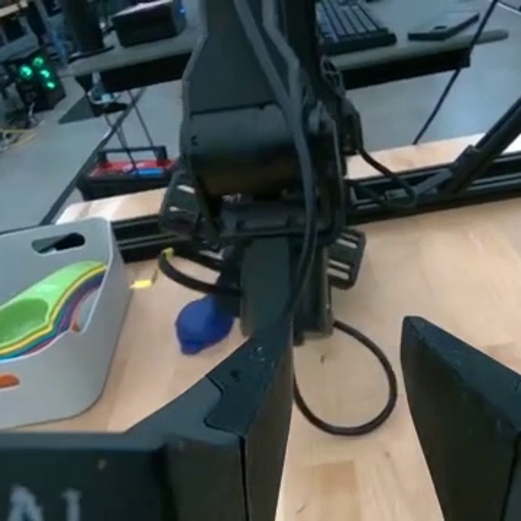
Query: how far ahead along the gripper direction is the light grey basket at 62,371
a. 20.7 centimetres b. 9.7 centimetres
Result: a
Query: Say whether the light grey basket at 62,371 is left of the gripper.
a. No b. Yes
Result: b
